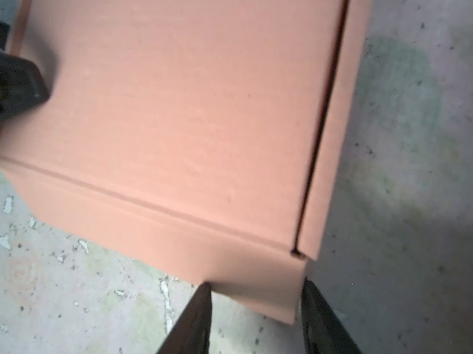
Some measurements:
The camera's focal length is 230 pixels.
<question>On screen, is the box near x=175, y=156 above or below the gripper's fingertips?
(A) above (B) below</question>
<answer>A</answer>
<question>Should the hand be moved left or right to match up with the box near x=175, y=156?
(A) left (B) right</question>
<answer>A</answer>
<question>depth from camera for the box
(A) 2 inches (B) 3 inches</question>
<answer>B</answer>
